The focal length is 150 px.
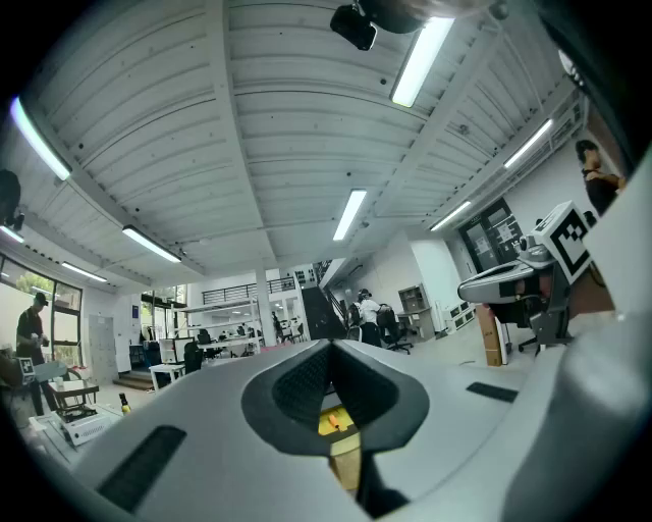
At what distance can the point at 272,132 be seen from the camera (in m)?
1.18

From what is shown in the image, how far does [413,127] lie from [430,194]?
1.72 meters

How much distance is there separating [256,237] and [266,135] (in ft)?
6.41

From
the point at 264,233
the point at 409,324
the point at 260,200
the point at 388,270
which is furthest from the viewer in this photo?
the point at 388,270

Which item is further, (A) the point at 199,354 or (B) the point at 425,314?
(B) the point at 425,314

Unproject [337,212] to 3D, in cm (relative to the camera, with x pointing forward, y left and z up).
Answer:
(272.8, -14.8, 91.6)

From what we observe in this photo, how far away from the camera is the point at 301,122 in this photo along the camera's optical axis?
1166 mm

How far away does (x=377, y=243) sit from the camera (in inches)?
176.09

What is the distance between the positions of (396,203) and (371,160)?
1.33 meters

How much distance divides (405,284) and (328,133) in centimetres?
395.8

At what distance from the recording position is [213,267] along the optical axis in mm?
3479

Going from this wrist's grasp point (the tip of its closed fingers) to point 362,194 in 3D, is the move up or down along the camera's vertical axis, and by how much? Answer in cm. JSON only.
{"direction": "up", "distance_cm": 89.0}

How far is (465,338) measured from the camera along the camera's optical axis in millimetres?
2272

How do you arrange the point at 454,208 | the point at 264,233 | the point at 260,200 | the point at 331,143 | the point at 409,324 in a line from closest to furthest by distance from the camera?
the point at 331,143 < the point at 260,200 < the point at 264,233 < the point at 454,208 < the point at 409,324

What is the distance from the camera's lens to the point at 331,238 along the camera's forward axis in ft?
11.85

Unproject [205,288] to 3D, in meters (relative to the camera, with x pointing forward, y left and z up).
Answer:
(6.664, 6.403, -1.299)

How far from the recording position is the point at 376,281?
5187 millimetres

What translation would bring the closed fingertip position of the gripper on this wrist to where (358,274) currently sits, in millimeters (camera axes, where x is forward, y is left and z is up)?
(5993, -1132, -425)

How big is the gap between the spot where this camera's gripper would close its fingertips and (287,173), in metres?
2.03

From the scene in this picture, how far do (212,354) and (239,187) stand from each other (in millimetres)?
4662

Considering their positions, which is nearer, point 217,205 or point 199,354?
point 217,205

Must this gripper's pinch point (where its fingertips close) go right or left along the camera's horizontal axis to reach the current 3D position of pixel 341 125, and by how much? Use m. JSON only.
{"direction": "right", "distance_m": 0.116}

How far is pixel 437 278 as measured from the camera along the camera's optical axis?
3.52 m

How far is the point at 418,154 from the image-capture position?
158.9cm

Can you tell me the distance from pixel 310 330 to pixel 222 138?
5512 mm

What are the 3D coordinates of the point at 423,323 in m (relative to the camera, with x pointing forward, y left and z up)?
(3.204, -2.219, -1.445)

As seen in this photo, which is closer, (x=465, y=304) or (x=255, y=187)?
(x=255, y=187)
